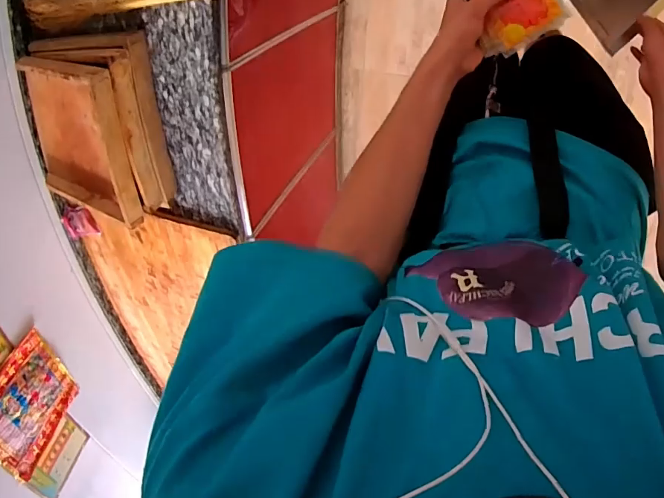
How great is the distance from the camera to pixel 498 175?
435mm

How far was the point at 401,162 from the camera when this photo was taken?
42.0 centimetres

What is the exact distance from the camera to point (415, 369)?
0.27m

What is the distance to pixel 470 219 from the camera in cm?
42.6

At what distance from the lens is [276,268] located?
0.37 m

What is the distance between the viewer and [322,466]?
0.22 meters

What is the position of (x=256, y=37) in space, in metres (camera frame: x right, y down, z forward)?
(-0.279, -0.658, 1.364)

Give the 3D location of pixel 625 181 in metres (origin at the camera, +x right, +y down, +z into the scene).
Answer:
(0.326, -0.068, 0.431)

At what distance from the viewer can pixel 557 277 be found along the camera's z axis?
290 millimetres

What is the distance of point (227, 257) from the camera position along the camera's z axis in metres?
0.39

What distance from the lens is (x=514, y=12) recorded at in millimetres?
417
